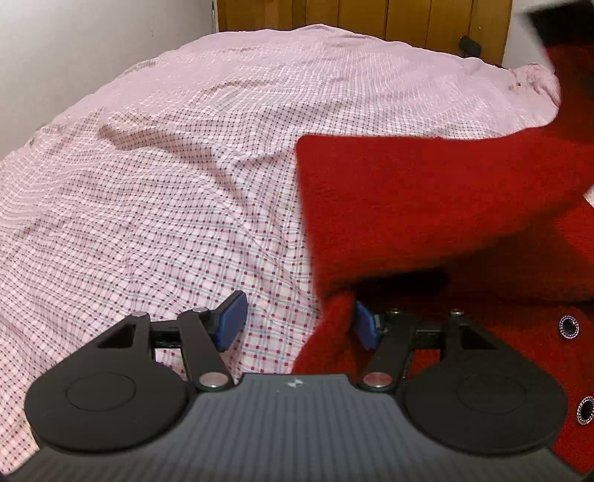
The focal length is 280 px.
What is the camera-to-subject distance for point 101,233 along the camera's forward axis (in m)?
0.204

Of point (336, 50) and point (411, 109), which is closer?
point (411, 109)

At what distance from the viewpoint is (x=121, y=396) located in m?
0.047

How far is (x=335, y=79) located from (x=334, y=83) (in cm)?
3.4

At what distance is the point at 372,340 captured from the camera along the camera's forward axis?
0.100m

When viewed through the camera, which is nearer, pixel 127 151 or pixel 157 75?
pixel 127 151

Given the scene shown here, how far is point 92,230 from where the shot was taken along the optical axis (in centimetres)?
20.6

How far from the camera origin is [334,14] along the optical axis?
1969 millimetres

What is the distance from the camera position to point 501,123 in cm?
36.5

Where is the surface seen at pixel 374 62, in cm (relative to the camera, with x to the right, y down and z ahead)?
(20.3, -44.6, 60.9)

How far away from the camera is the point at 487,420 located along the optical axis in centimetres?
3.9

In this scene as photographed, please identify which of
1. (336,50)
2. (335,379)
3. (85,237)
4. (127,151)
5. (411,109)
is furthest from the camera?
(336,50)

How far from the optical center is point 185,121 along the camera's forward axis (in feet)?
1.042

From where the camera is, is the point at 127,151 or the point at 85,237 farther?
the point at 127,151

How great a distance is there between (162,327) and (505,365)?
0.362 feet

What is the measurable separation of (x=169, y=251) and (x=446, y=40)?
2.744 m

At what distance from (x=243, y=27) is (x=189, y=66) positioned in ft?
9.565

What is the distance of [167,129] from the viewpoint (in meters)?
0.281

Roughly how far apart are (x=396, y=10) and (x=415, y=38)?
1.014ft

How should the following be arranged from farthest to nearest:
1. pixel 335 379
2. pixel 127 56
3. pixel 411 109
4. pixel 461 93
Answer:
pixel 127 56 → pixel 461 93 → pixel 411 109 → pixel 335 379

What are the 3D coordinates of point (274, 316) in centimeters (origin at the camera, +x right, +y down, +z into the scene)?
(-1.3, 4.9, 16.0)

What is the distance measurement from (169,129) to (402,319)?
0.303m

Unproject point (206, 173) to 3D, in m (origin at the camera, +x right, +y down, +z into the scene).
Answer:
(-0.086, -0.058, 0.254)
